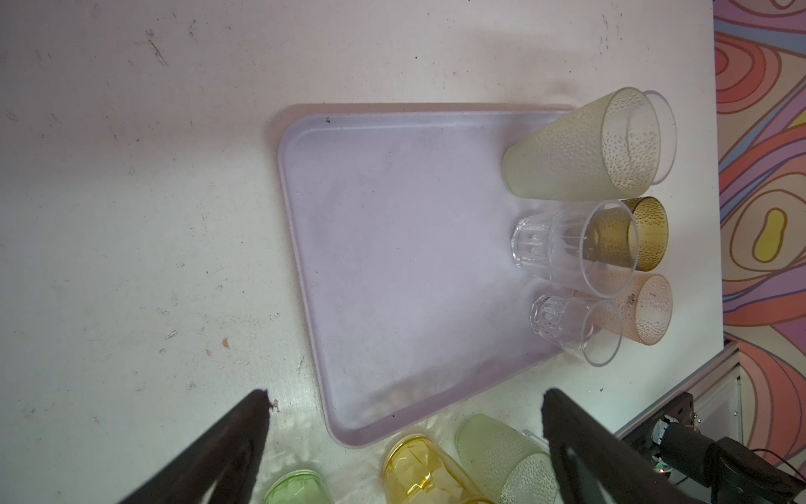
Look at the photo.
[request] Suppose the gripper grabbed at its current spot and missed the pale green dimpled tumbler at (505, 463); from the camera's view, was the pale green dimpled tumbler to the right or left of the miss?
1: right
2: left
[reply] 1
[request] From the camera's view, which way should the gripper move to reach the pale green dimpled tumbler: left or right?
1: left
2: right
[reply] 2
